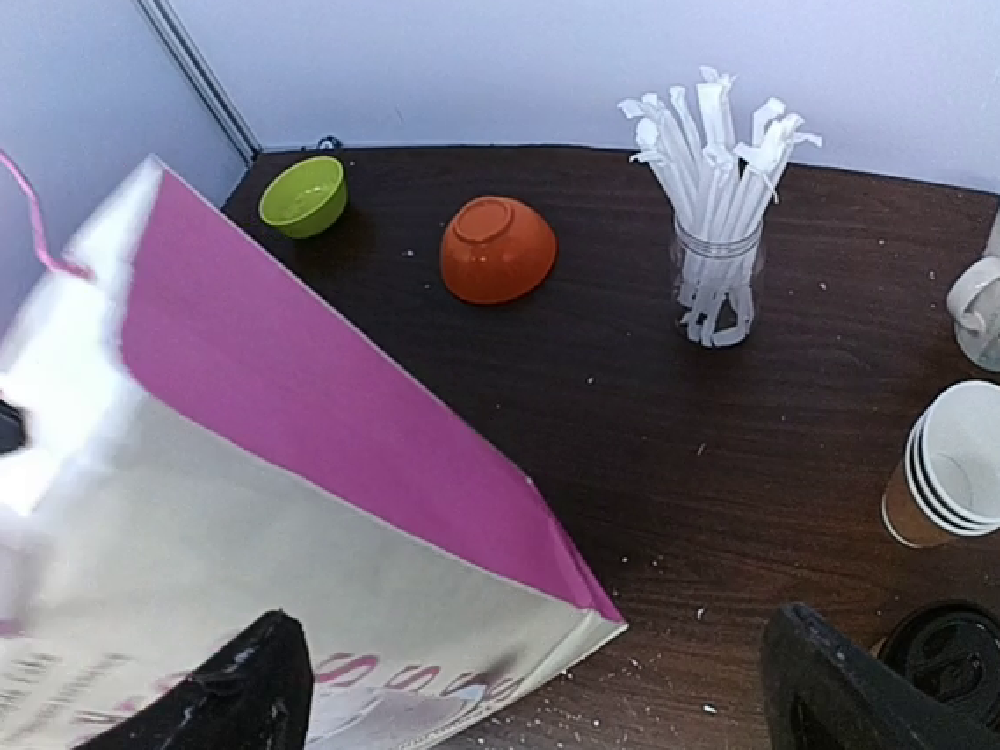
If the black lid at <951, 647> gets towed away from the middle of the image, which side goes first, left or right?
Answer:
right
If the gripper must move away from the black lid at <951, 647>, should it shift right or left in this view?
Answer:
left
